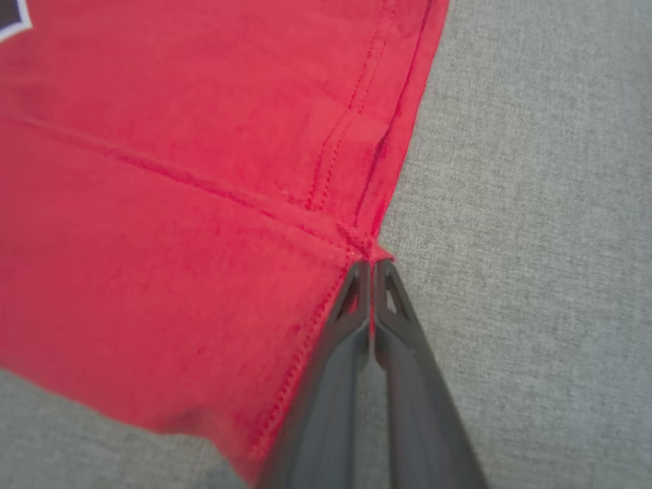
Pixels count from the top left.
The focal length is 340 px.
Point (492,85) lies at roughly 128 mm from the camera.
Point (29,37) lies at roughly 129 mm from the camera.
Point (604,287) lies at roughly 106 mm from the camera.
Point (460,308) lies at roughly 106 mm from the camera.
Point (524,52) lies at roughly 133 mm from the camera.
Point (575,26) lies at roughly 138 mm from the camera.
